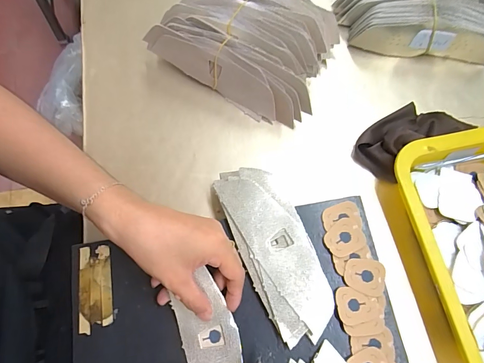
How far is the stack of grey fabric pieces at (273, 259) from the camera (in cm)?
32.5
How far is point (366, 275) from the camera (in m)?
0.317
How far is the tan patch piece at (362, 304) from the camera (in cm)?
31.1
